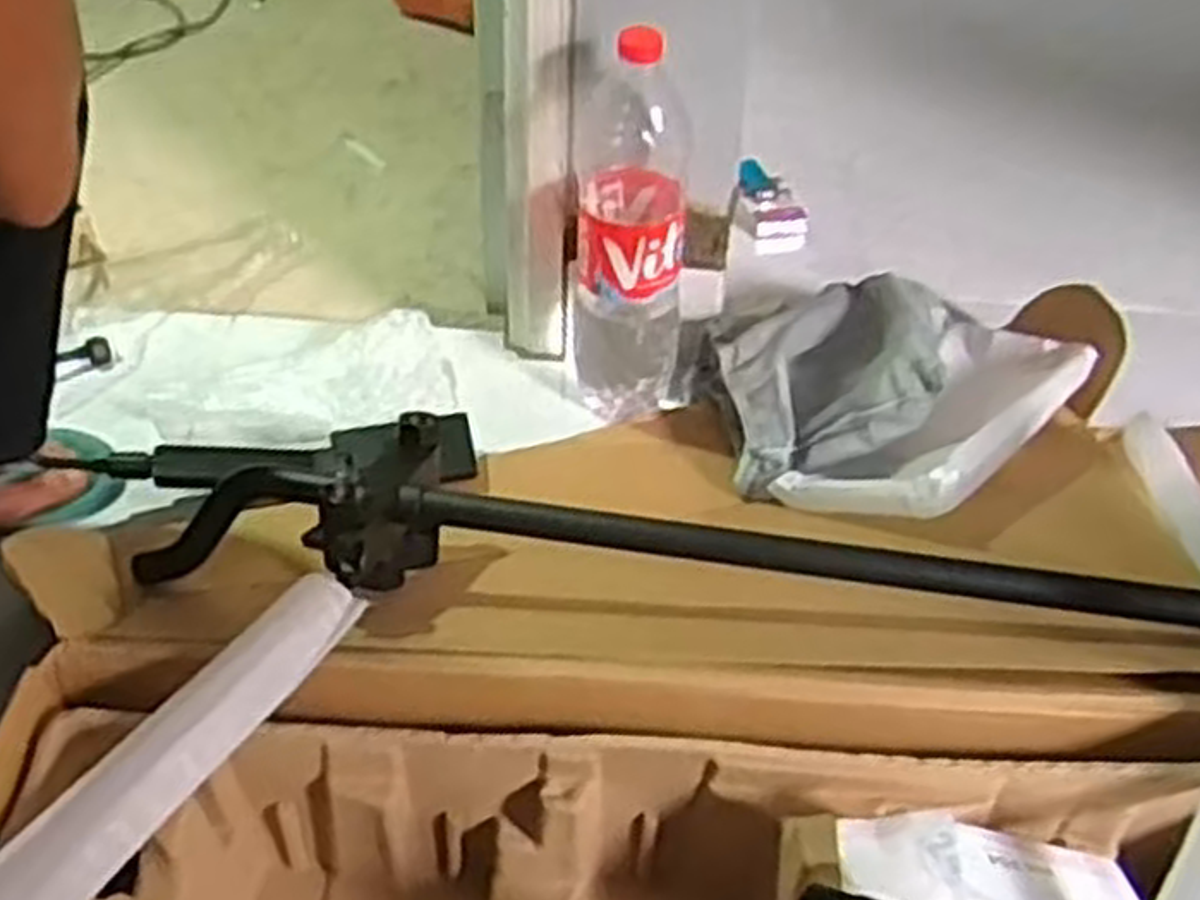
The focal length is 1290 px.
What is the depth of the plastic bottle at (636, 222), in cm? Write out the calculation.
Opposite edges: (636, 24), (623, 419)
Real size ≈ 31.1 cm
Size in pixels = √((636 - 623)² + (419 - 24)²) = 395 px
Depth = focal length × real size / size in pixels = 1290 × 31.1 / 395 = 101.6 cm
